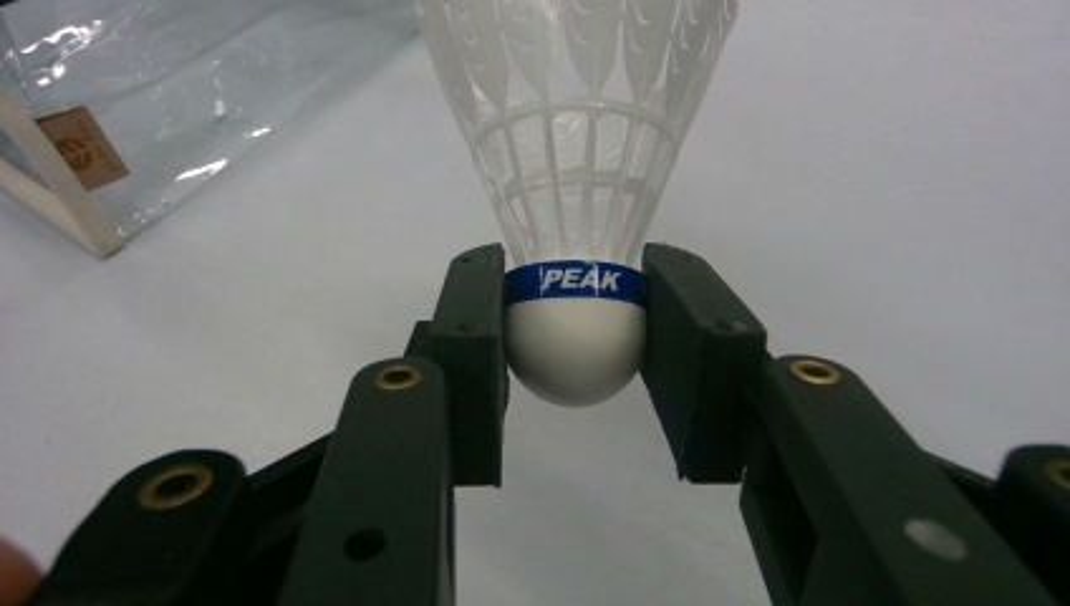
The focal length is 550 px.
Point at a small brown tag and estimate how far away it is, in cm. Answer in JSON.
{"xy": [71, 132], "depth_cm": 21.5}
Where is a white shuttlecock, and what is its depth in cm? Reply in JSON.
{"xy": [599, 130], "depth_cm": 9.2}
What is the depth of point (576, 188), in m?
0.096
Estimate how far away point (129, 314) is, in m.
0.222
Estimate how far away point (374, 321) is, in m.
0.208
